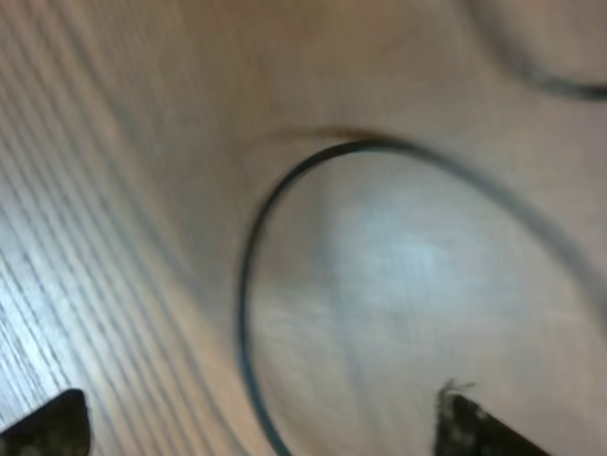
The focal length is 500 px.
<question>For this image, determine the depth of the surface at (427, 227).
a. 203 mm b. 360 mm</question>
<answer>a.</answer>
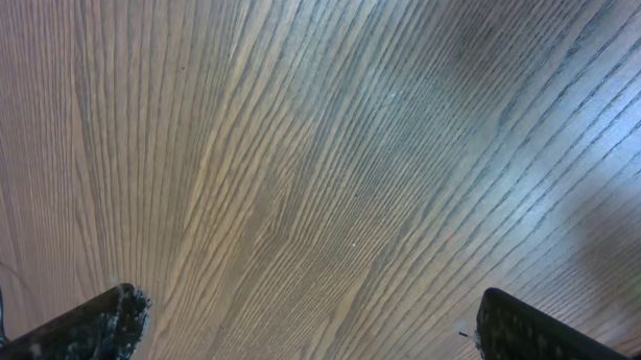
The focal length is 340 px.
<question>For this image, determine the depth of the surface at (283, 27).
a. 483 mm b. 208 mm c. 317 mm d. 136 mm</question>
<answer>b.</answer>
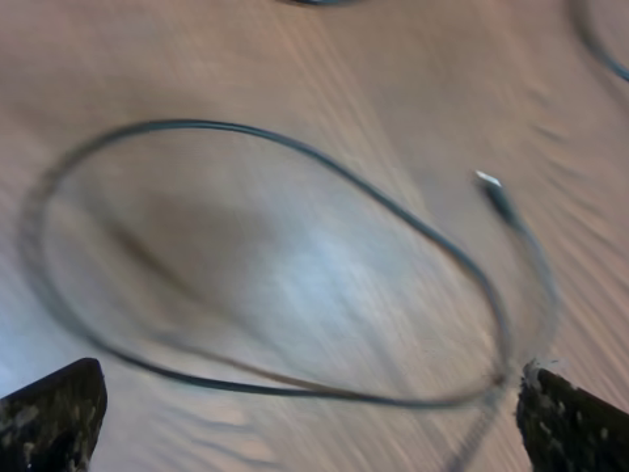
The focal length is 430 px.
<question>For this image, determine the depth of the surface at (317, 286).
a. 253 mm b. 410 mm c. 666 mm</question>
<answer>a.</answer>
